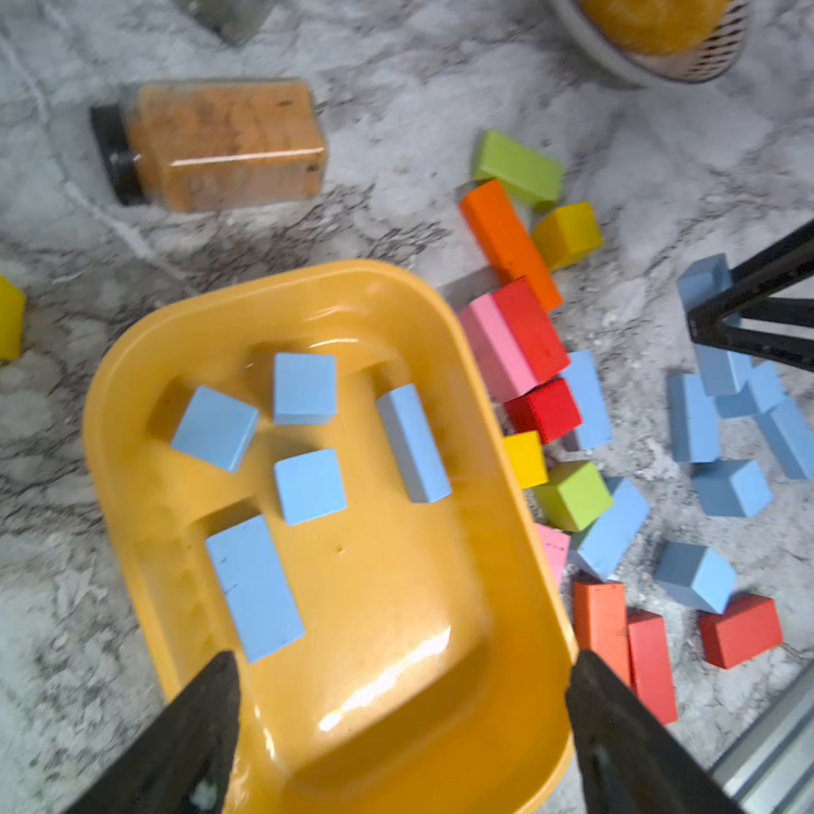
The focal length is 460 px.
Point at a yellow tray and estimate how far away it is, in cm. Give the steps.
Position in the image: (127, 452)
Edges: (140, 624), (525, 504)
Size in the image = √((525 - 140)² + (624 - 504)²) = 403 px
Actual size ≈ 16.3 cm
Depth = focal length · actual size / size in the image = 460 · 16.3 / 403 = 18.6 cm
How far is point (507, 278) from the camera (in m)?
0.293
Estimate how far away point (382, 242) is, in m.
0.280
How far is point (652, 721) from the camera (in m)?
0.073
